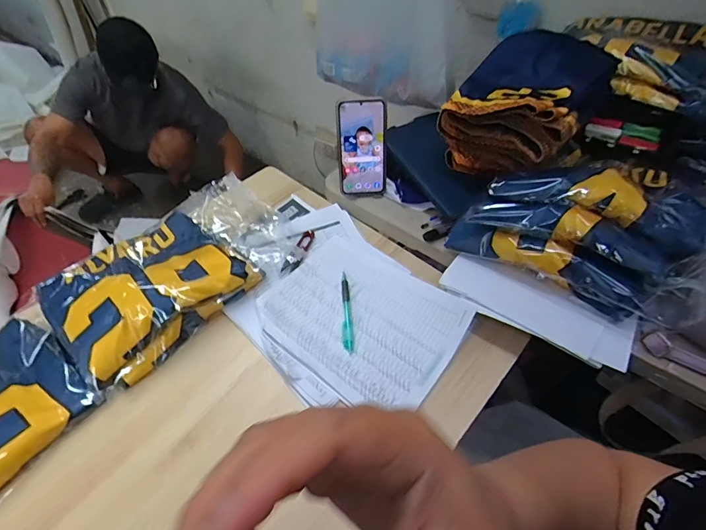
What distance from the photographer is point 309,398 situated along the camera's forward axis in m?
0.54

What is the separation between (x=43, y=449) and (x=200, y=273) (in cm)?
27.5

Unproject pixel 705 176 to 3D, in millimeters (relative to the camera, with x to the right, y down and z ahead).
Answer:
(611, -153, 713)

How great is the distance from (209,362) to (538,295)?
1.553 feet

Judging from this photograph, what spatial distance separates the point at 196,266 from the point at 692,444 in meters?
0.85

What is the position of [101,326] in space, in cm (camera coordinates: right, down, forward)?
(-33.1, 8.2, 54.0)

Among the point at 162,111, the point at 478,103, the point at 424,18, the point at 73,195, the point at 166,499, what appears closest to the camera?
the point at 166,499

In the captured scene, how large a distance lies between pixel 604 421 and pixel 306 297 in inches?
24.64

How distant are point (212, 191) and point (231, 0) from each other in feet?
4.35

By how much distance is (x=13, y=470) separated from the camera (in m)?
0.47

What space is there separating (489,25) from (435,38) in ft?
1.01

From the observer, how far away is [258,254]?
678mm

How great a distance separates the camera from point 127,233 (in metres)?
1.72

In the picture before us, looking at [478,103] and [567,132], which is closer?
[567,132]

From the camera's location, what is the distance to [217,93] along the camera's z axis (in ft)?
6.96

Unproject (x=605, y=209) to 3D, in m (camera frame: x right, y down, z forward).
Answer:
(0.319, -0.069, 0.517)

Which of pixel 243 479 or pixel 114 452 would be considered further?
pixel 114 452

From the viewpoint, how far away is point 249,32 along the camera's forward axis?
1.64 metres

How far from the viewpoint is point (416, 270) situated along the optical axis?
27.87 inches

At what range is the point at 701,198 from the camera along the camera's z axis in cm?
50.4

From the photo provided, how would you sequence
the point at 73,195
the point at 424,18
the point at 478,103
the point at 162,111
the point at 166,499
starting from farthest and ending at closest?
1. the point at 73,195
2. the point at 162,111
3. the point at 424,18
4. the point at 478,103
5. the point at 166,499

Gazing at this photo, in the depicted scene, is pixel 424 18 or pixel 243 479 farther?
pixel 424 18

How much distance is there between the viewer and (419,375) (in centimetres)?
57.7
